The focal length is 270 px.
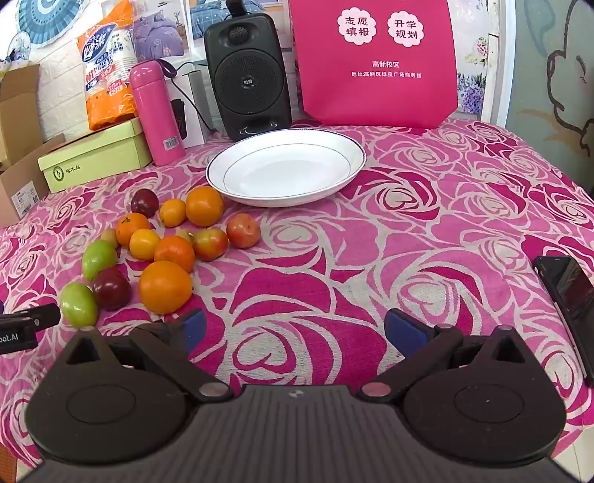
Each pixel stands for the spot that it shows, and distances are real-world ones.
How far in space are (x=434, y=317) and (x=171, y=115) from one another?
481 millimetres

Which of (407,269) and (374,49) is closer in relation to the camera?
(407,269)

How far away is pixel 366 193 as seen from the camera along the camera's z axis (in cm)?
30.5

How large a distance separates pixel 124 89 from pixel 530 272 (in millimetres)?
649

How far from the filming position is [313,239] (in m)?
0.25

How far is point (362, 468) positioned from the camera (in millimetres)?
34

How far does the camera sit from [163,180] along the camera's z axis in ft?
1.25

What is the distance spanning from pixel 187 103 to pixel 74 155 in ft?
0.83

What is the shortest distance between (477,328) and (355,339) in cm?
8.8

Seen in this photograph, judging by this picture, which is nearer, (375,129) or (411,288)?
(411,288)

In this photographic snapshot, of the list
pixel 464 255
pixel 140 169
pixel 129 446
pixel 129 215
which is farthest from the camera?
pixel 140 169

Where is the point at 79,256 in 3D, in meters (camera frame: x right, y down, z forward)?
(-0.265, 0.019, 0.260)

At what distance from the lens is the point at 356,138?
16.38 inches

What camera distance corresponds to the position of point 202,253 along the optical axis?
0.774 ft

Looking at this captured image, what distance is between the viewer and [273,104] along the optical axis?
1.399 feet

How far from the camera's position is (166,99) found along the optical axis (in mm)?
393

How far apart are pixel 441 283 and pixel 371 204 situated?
0.12 metres

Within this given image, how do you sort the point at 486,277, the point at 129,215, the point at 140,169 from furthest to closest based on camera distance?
1. the point at 140,169
2. the point at 129,215
3. the point at 486,277

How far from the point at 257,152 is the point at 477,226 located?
318 mm

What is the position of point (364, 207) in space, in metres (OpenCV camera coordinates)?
(0.072, -0.036, 0.287)

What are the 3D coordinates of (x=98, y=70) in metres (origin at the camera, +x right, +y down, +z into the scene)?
(-0.391, -0.338, 0.361)

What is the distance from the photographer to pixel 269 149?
406mm

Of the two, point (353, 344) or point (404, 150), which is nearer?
point (353, 344)
